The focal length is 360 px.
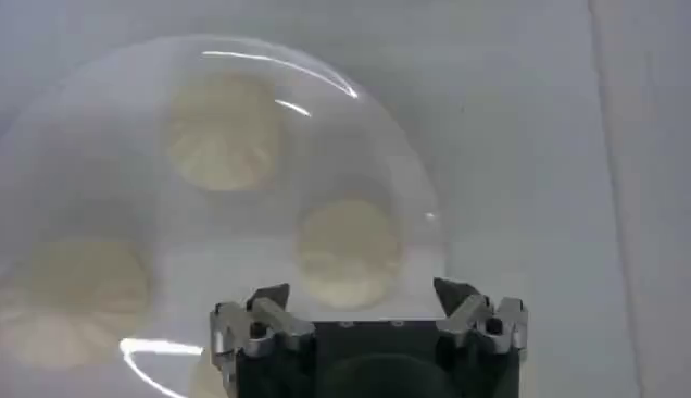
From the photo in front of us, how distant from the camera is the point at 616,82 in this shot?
0.330m

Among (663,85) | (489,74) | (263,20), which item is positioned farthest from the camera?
(663,85)

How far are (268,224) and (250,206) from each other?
1.9cm

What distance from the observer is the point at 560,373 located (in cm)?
31.6

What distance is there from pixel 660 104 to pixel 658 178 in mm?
72

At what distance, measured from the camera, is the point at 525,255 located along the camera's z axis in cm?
31.2

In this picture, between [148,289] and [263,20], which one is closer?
[148,289]

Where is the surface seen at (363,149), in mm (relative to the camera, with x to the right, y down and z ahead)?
(14, -38, 272)

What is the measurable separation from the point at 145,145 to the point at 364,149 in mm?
156

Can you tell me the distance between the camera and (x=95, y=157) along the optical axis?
23.7cm

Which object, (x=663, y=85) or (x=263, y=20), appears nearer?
(x=263, y=20)

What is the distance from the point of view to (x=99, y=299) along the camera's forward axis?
0.237 m

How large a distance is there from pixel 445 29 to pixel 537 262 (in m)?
0.219

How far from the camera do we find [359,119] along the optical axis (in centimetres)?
26.6

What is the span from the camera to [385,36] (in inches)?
11.51

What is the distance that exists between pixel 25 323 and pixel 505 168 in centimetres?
37.1

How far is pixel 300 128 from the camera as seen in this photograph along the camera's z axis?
265 mm

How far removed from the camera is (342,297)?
0.894ft

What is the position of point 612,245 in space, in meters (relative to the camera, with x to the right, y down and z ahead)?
(0.253, 0.044, 0.330)

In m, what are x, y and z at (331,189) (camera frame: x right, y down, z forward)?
(-0.010, -0.007, 0.272)

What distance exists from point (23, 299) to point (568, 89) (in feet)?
1.492

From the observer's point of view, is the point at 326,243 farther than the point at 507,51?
No

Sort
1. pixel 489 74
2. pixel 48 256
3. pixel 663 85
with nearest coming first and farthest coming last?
pixel 48 256 → pixel 489 74 → pixel 663 85
